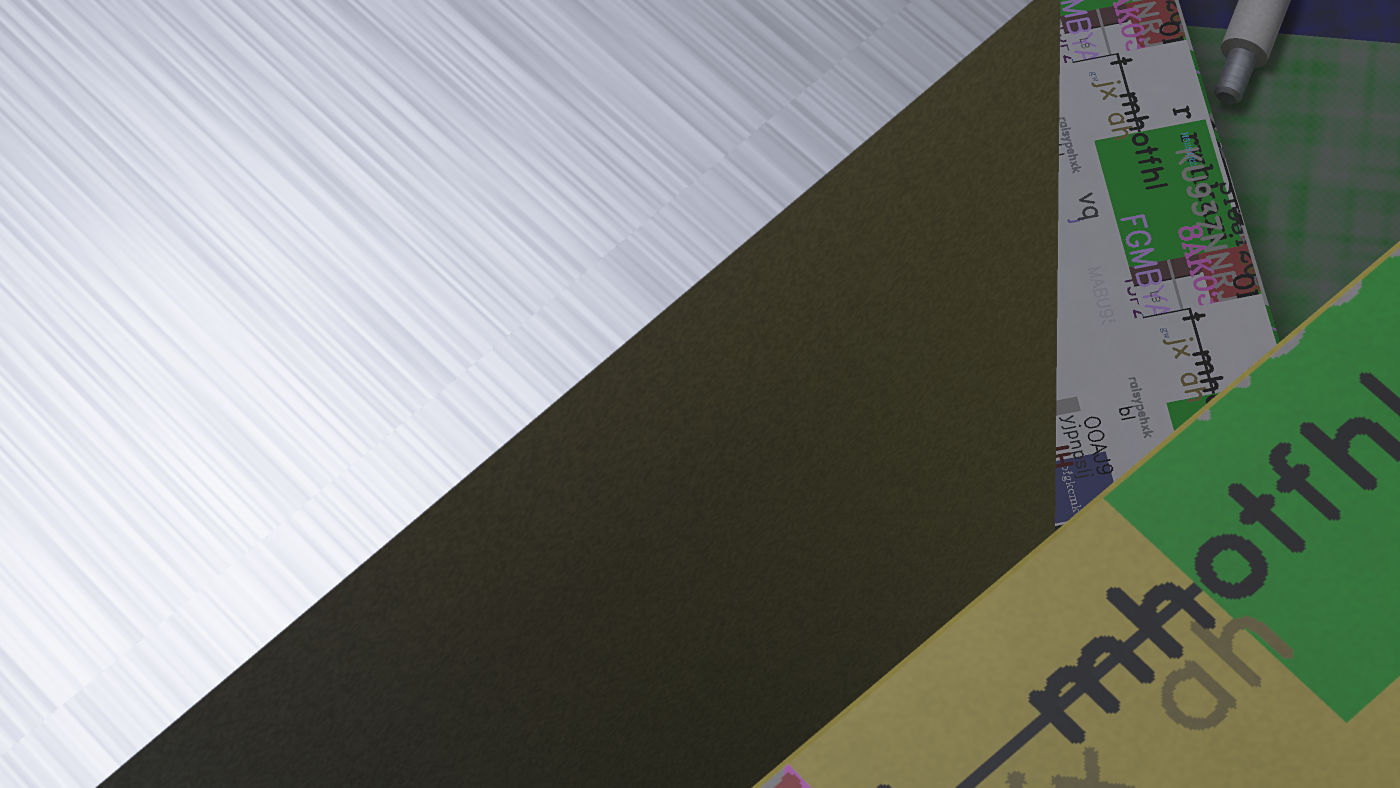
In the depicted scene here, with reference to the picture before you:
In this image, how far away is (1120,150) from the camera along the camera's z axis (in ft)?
2.131

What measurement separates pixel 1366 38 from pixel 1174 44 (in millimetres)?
61

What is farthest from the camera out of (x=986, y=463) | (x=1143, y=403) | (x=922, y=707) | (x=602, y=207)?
(x=1143, y=403)

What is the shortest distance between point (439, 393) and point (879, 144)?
0.050 meters

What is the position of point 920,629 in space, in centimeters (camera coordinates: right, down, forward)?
(2.8, 3.0, 45.1)

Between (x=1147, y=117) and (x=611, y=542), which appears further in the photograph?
(x=1147, y=117)

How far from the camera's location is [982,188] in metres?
0.376

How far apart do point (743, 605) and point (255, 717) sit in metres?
0.083

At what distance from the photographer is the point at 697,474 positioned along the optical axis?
1.220ft

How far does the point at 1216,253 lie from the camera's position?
637 millimetres

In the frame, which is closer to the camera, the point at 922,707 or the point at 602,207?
the point at 922,707

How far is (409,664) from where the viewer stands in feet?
1.156

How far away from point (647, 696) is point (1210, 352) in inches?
9.81

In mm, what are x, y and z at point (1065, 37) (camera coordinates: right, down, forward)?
(67, -66, 662)

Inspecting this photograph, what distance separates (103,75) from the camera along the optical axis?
0.361 meters

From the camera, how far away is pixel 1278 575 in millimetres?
328

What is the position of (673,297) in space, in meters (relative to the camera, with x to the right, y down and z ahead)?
(-0.003, -0.009, 0.342)

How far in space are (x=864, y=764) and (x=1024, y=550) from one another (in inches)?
5.54

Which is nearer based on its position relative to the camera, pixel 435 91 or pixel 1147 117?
pixel 435 91

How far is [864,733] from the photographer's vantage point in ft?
1.061

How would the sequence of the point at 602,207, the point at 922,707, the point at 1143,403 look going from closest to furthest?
1. the point at 922,707
2. the point at 602,207
3. the point at 1143,403

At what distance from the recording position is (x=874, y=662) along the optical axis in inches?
17.58

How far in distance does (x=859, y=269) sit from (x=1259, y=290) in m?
0.278
